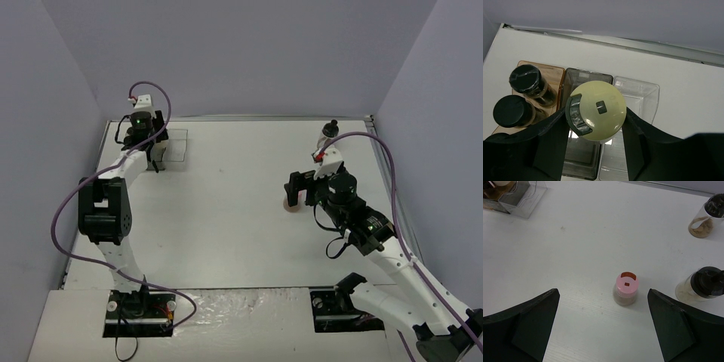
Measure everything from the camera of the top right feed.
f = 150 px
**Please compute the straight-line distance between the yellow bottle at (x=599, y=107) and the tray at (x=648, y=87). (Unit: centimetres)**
~22.8 cm.

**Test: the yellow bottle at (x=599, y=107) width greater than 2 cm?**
Yes.

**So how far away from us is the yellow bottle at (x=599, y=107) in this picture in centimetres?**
~11.5 cm.

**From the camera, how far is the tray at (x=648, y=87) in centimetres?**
~31.7 cm.

